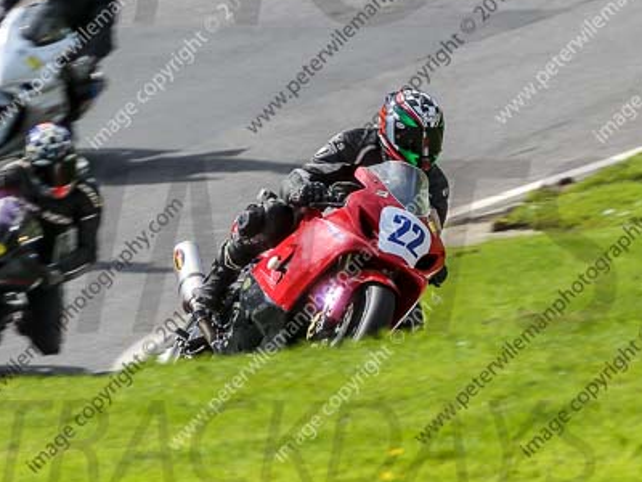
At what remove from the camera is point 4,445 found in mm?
7251

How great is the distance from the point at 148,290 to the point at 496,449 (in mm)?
4543

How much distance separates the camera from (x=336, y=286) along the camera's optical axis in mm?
8291

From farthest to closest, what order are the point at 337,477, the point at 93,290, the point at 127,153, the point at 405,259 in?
1. the point at 127,153
2. the point at 93,290
3. the point at 405,259
4. the point at 337,477

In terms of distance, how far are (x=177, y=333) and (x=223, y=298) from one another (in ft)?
1.42

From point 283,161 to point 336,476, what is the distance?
6.24 metres

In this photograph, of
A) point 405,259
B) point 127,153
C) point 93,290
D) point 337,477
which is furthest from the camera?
point 127,153

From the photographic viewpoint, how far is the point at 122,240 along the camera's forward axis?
37.4 ft

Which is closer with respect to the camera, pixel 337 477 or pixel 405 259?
pixel 337 477

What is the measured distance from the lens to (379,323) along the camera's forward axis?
26.6 feet

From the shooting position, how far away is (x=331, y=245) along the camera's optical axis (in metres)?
8.23

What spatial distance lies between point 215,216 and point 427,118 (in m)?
3.22

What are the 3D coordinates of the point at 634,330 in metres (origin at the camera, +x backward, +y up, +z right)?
(-8.07, -0.42, 1.47)

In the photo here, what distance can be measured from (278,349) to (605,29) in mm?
7259

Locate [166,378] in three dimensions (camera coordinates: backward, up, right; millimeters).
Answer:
(-8128, -650, -734)

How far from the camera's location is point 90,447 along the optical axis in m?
7.04

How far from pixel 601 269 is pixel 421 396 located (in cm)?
347

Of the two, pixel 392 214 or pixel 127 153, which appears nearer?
pixel 392 214

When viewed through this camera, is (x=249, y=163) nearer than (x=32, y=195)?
No

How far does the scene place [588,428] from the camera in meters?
6.60

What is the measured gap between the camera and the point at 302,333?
27.5ft

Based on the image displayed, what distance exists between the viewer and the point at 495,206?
1195 cm

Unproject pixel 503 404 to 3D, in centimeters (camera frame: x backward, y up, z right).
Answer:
(-697, -66, 74)
